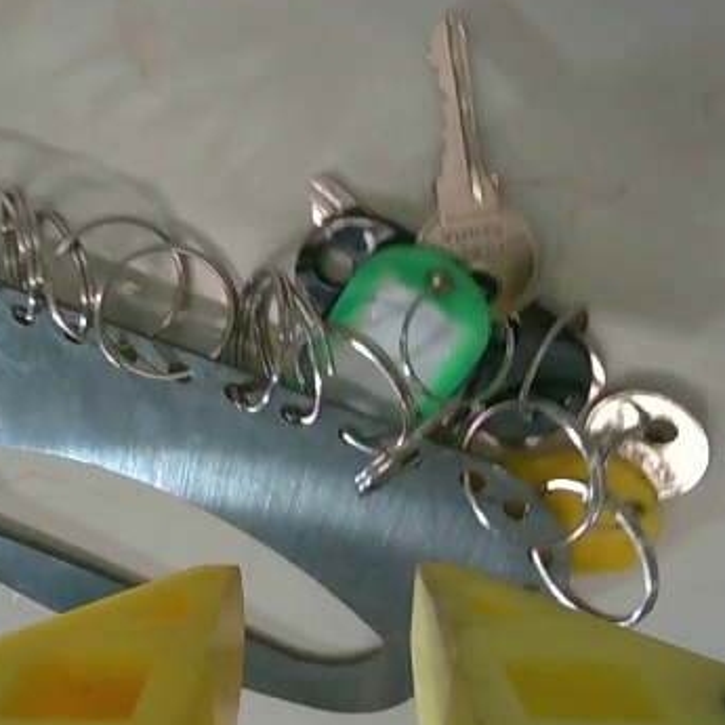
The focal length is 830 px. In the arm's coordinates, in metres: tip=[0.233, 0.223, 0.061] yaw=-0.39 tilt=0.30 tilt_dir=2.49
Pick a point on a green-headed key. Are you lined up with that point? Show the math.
Green-headed key: at (417, 322)
Going straight down, the gripper lands at: (400, 434)
Offset right in the picture ≈ 0.002 m
Offset up in the picture ≈ 0.019 m
Picture right, in the arm's axes = (cos(yaw), sin(yaw)) = (cos(-0.39), sin(-0.39)) = (0.925, -0.380)
Picture up, in the arm's axes = (-sin(yaw), cos(yaw)) = (0.380, 0.925)
Move = offset right × picture right + offset up × picture up = 0.002 × (0.925, -0.380) + 0.019 × (0.380, 0.925) = (0.009, 0.017) m
New position = tip + move = (0.233, 0.223) + (0.009, 0.017) = (0.242, 0.240) m
Length of the move = √(0.009² + 0.017²) = 0.019 m
Lined up (within 0.02 m)? 0.019 < 0.02, so yes
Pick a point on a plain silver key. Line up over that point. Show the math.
Plain silver key: at (469, 206)
Going straight down, the gripper lands at: (400, 434)
Offset right in the picture ≈ 0.008 m
Offset up in the picture ≈ 0.036 m
Picture right, in the arm's axes = (cos(yaw), sin(yaw)) = (cos(-0.39), sin(-0.39)) = (0.925, -0.380)
Picture up, in the arm's axes = (-sin(yaw), cos(yaw)) = (0.380, 0.925)
Move = offset right × picture right + offset up × picture up = 0.008 × (0.925, -0.380) + 0.036 × (0.380, 0.925) = (0.021, 0.030) m
New position = tip + move = (0.233, 0.223) + (0.021, 0.030) = (0.254, 0.253) m
Length of the move = √(0.021² + 0.030²) = 0.037 m
Lined up already (within 0.02 m)? 0.037 ≥ 0.02, so no
